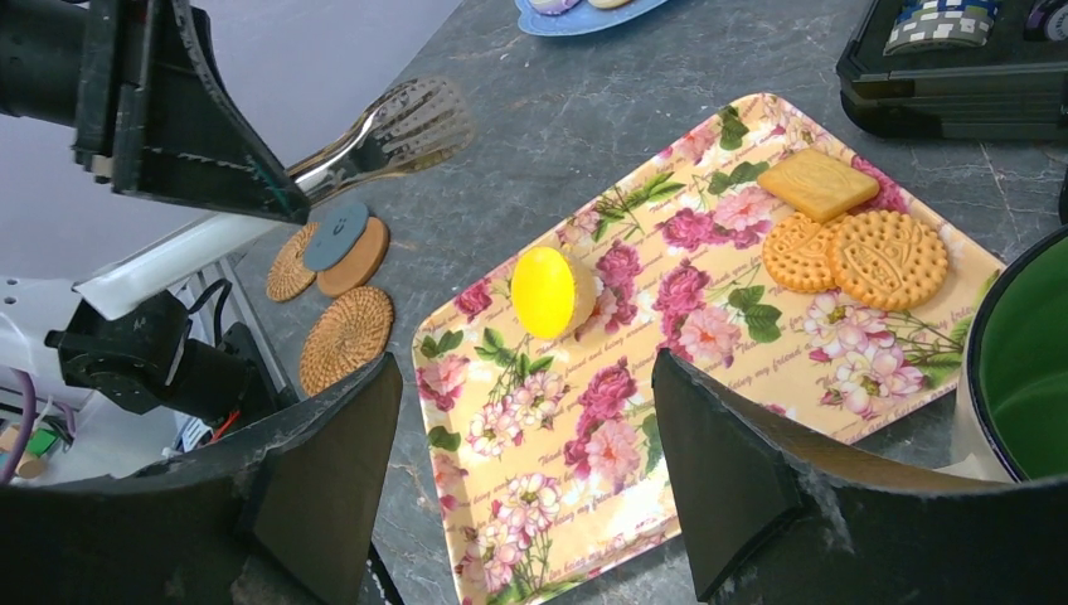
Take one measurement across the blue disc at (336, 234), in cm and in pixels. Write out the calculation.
Real size ≈ 8.4 cm
Opposite edges: (311, 269), (359, 203)
Size in pixels = √((359 - 311)² + (269 - 203)²) = 82 px
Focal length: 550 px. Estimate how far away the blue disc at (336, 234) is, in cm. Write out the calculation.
Distance = focal length × real size / size in pixels = 550 × 8.4 / 82 = 56.3 cm
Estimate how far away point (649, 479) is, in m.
0.272
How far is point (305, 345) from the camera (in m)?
0.497
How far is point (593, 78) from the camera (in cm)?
46.9
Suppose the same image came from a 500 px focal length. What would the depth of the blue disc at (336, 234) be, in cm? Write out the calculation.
Distance = focal length × real size / size in pixels = 500 × 8.4 / 82 = 51.2 cm
